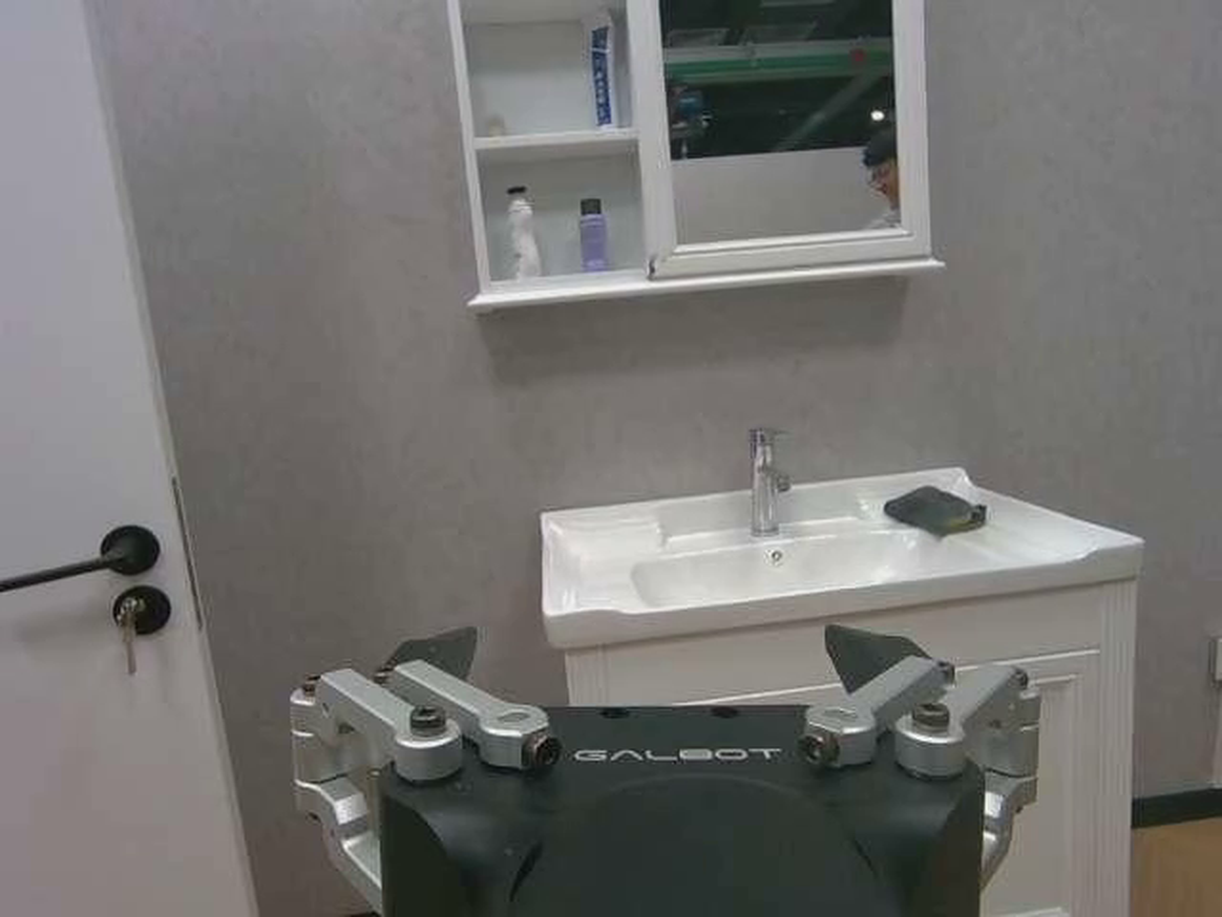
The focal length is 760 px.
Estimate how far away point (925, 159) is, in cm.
116.5
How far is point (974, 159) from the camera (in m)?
1.276
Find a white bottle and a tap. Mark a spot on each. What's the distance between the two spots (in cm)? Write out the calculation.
White bottle: at (527, 266), depth ≈ 116.0 cm
Tap: at (770, 482), depth ≈ 125.0 cm
Offset in the image plane ≈ 51.5 cm
Depth offset = 125.0 - 116.0 = 9.0 cm
Total distance = √(offset in the image plane² + depth offset²) = √(51.5² + 9.0²) = 52.3 cm
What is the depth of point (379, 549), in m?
1.287
